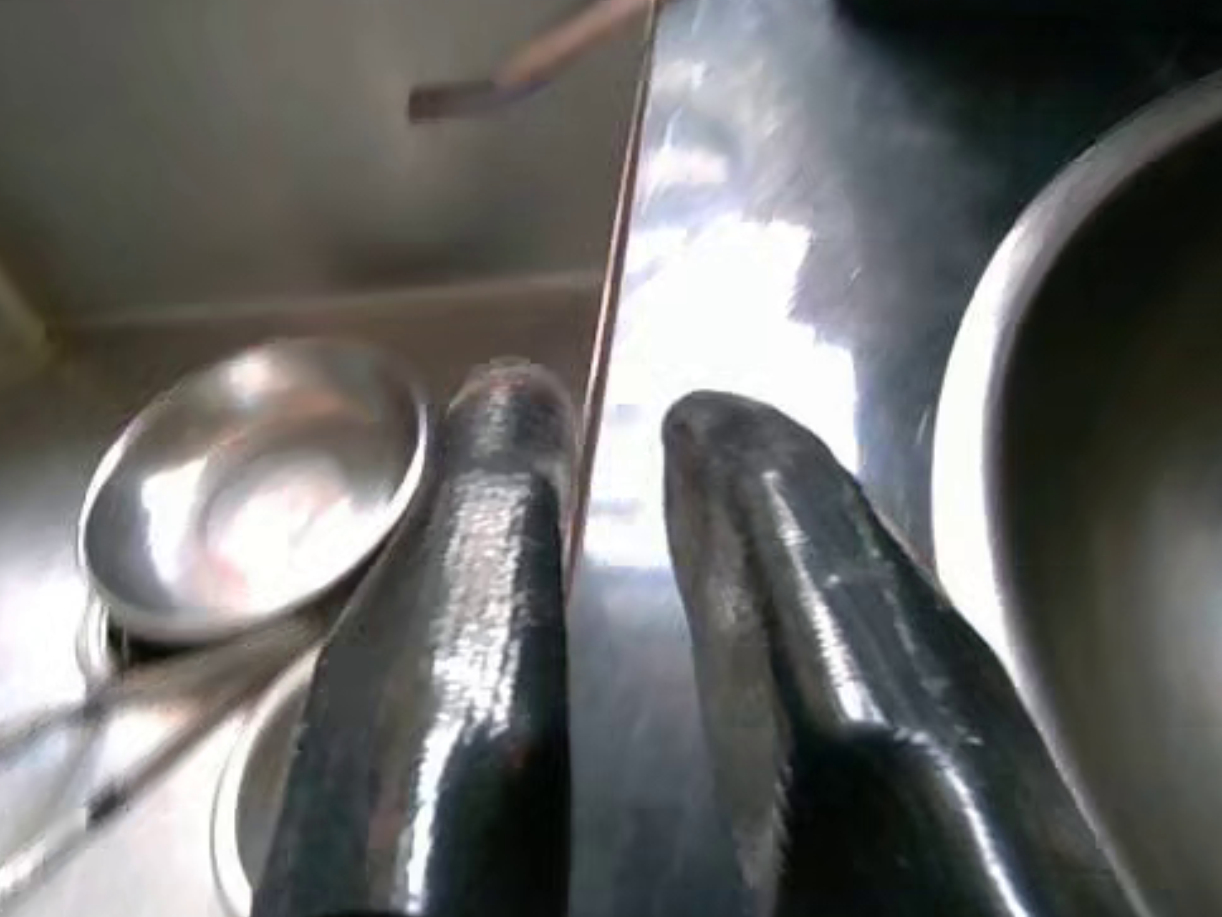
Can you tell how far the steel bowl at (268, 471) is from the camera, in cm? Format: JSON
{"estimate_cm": 53.7}

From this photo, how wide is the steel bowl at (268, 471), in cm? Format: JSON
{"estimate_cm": 17.8}

